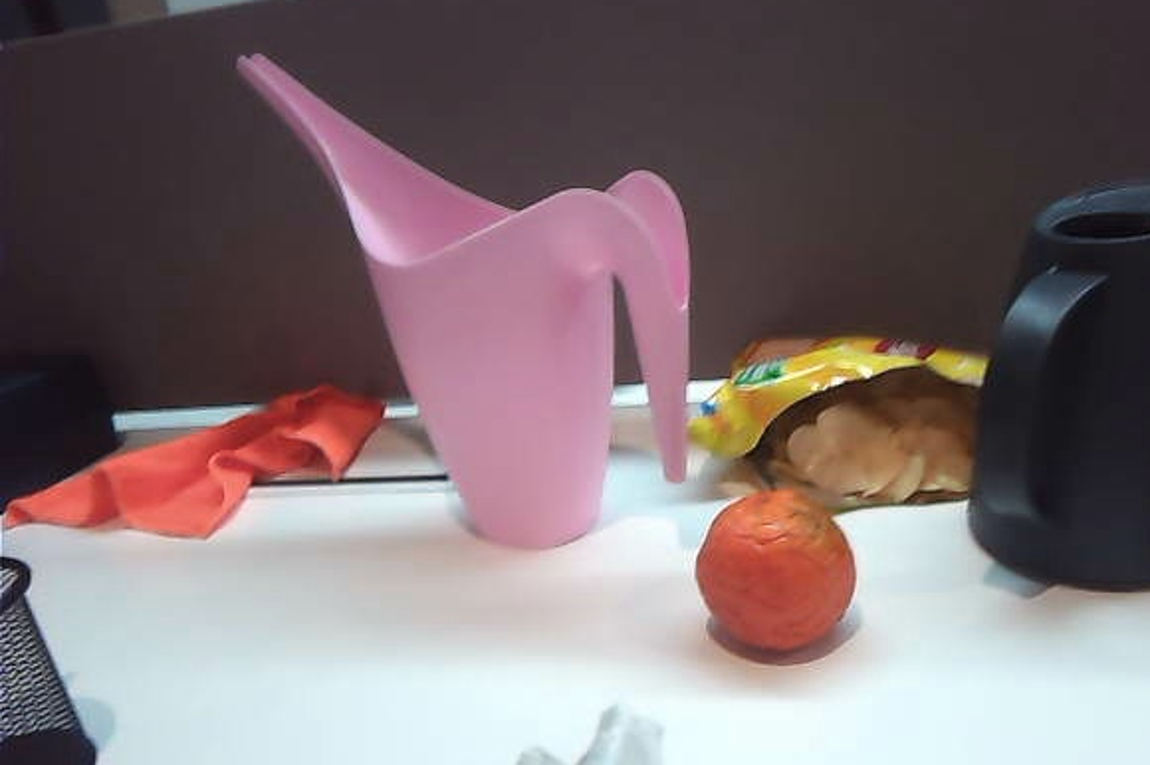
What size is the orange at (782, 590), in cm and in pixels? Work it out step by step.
Physical span: about 7.4 cm
Endpoints: (748, 496), (804, 649)
Span in pixels = sqrt((804 - 748)^2 + (649 - 496)^2) = 163 px
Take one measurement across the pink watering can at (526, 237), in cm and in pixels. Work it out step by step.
Physical span: about 17.0 cm
Endpoints: (382, 311), (651, 174)
Span in pixels = sqrt((651 - 382)^2 + (311 - 174)^2) = 302 px
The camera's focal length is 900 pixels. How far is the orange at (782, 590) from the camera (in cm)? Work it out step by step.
Depth = focal length * physical span / span in pixels = 900 * 7.4 / 163 = 40.9 cm
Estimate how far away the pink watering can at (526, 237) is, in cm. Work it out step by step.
Depth = focal length * physical span / span in pixels = 900 * 17.0 / 302 = 50.7 cm
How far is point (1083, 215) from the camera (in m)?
0.442
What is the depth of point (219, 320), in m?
0.784
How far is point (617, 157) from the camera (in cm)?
65.4
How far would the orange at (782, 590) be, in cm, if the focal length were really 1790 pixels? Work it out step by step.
Depth = focal length * physical span / span in pixels = 1790 * 7.4 / 163 = 81.3 cm
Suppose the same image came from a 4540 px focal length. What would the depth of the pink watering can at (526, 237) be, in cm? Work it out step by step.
Depth = focal length * physical span / span in pixels = 4540 * 17.0 / 302 = 255.6 cm
